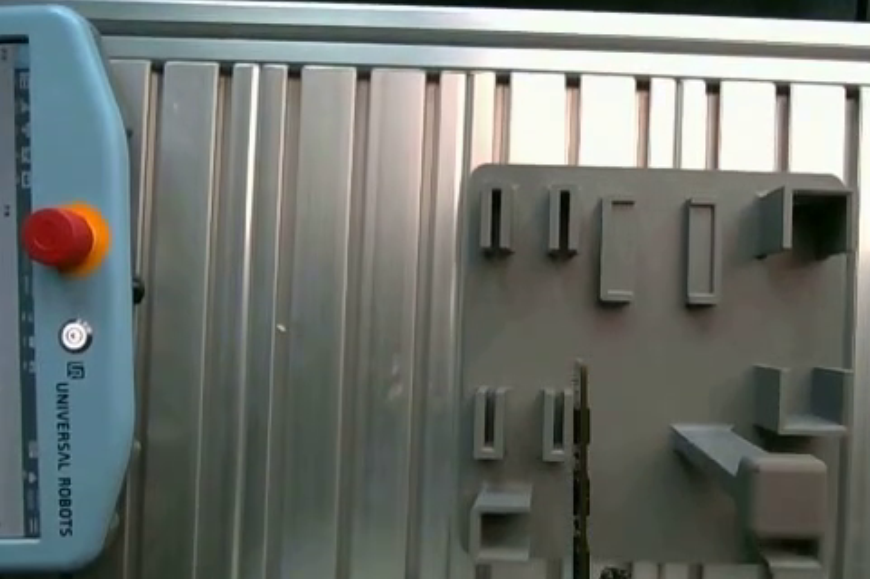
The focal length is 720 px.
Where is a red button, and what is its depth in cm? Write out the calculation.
Pixel: (55, 236)
Endpoints: (57, 208), (57, 268)
Apparent size = 268 - 208 = 60 px
Real size: about 2.9 cm
Depth = focal length * real size / apparent size = 720 * 2.9 / 60 = 34.8 cm
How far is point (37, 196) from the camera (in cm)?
36.3
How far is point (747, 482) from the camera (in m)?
0.26
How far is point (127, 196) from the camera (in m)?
0.37
